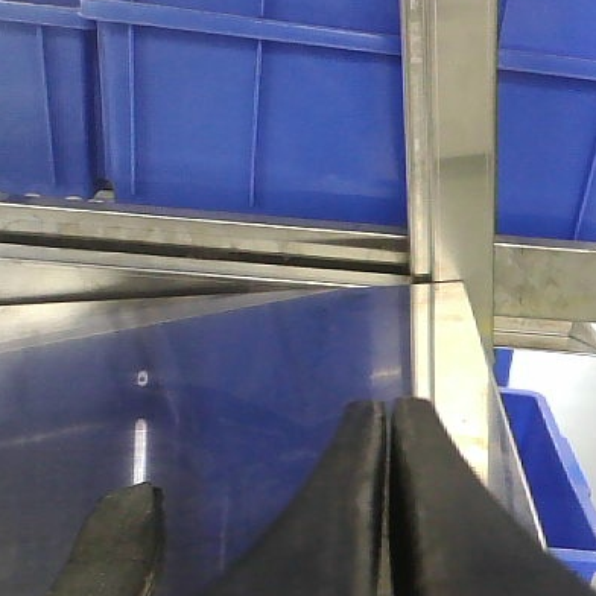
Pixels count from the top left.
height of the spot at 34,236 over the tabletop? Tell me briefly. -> Its height is 3.5 centimetres.
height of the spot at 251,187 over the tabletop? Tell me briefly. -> It's 5.4 centimetres up.
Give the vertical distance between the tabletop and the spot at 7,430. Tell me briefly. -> Its height is 0.0 centimetres.
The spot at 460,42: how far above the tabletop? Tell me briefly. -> It's 17.9 centimetres up.
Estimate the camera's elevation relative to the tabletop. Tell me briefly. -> It's 24.7 centimetres up.
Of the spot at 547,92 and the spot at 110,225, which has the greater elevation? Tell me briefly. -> It's the spot at 547,92.
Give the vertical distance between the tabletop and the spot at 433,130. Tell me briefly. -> It's 11.9 centimetres up.
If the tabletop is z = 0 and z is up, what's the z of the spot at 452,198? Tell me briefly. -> Its height is 6.7 centimetres.
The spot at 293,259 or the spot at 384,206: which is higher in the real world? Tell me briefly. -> The spot at 384,206 is higher.
